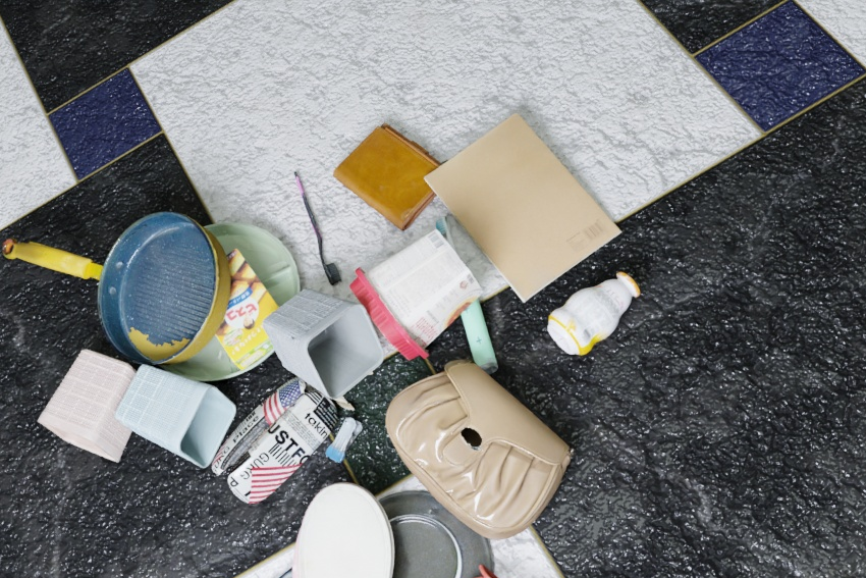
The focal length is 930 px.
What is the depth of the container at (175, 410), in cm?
116.6
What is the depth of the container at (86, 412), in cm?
119.7
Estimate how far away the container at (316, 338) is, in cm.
111.4
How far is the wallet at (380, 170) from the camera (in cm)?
124.2
